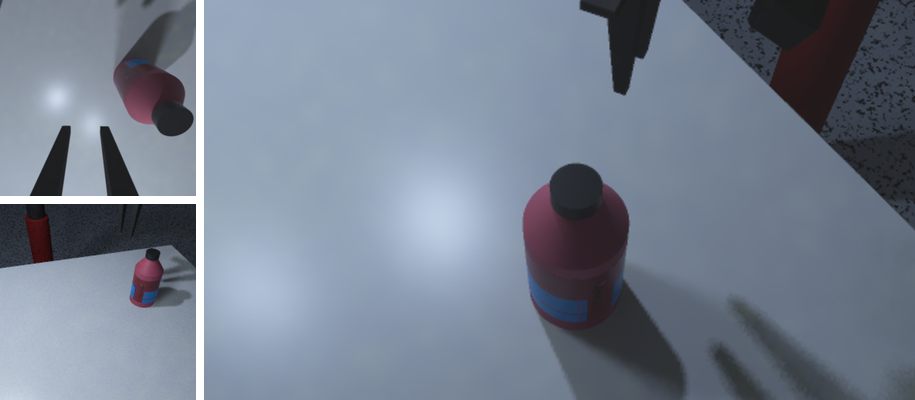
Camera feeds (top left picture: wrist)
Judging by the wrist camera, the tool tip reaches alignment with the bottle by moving up.
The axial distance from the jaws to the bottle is 3.4 cm.
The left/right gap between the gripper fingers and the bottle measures 6.5 cm to the right.
